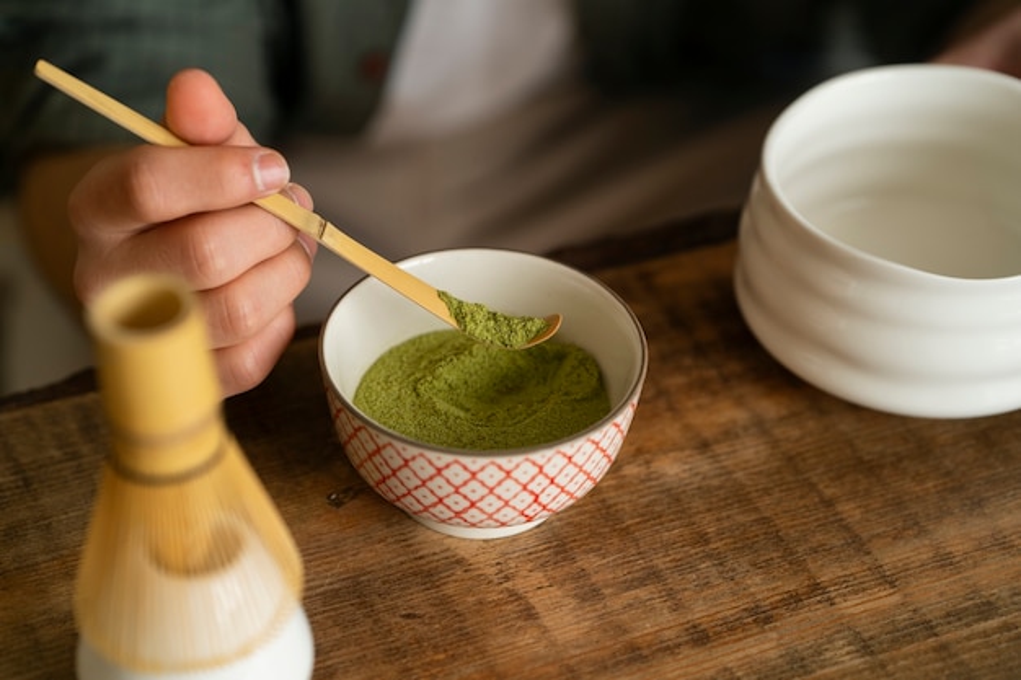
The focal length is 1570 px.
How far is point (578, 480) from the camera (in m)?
0.463
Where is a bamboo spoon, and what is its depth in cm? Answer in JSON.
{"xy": [286, 211], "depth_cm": 47.7}
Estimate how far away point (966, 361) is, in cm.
50.6
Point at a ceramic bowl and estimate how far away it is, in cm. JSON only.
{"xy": [493, 472], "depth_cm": 44.7}
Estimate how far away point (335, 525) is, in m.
0.493
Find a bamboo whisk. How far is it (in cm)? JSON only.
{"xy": [176, 501], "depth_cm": 37.3}
